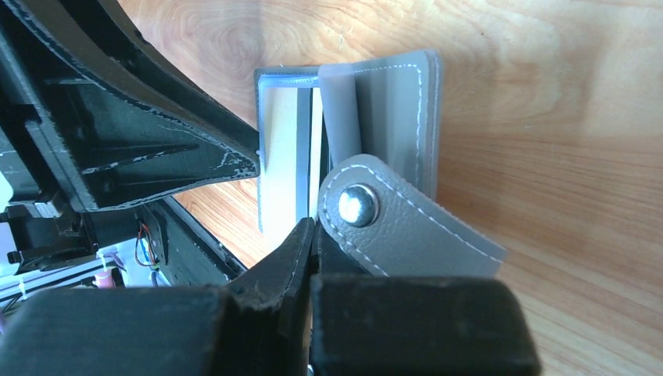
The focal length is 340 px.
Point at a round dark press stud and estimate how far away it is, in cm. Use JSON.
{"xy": [357, 201], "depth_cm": 8.7}
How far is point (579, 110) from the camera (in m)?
0.090
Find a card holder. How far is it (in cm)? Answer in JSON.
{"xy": [396, 80], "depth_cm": 10.6}
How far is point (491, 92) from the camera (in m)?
0.106
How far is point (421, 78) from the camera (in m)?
0.099
